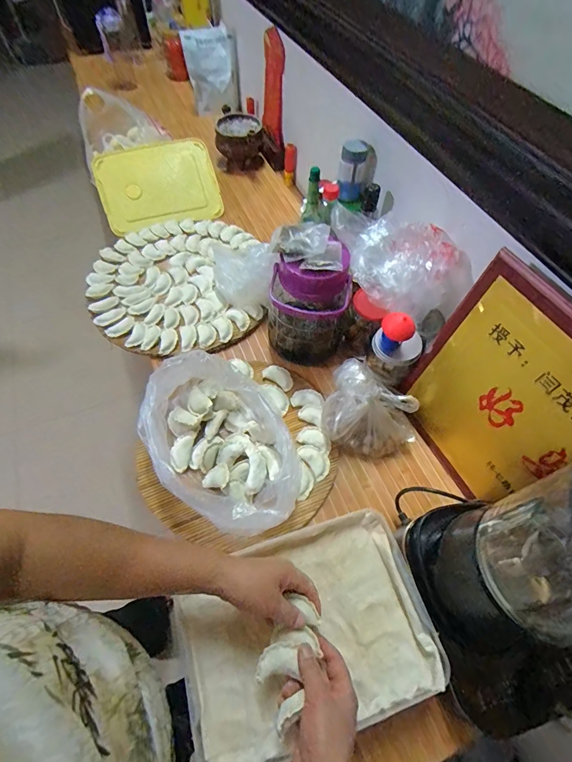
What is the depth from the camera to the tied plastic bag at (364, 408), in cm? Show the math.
Opposite edges: (333, 379), (414, 438)
Physical size across the line of sight: about 17.7 cm
Size in pixels = sqrt((414 - 333)^2 + (438 - 379)^2) = 100 px
Focal length: about 370 px
Depth = focal length * physical size / size in pixels = 370 * 17.7 / 100 = 65.5 cm
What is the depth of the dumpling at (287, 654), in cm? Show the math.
Opposite edges: (312, 629), (259, 683)
Physical size across the line of sight: about 8.5 cm
Size in pixels = sqrt((312 - 259)^2 + (683 - 629)^2) = 76 px
Depth = focal length * physical size / size in pixels = 370 * 8.5 / 76 = 41.4 cm
